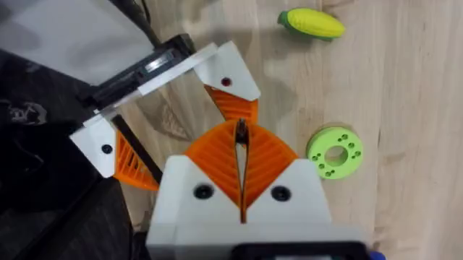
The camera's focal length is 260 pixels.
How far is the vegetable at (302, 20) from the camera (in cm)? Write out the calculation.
Real span ≈ 9.1 cm
Edges: (279, 14), (344, 31)
Span in pixels = √((344 - 279)² + (31 - 14)²) = 67 px
Depth = focal length × real span / span in pixels = 260 × 9.1 / 67 = 35.3 cm
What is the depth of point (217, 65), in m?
0.223
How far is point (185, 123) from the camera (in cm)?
42.3
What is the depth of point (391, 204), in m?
0.473
